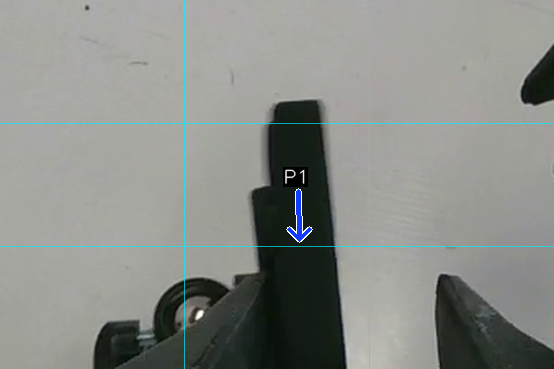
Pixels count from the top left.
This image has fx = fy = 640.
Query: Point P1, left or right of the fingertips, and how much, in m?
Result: Just about 0.011 m left.
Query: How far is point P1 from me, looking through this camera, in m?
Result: Depth: 0.131 m.
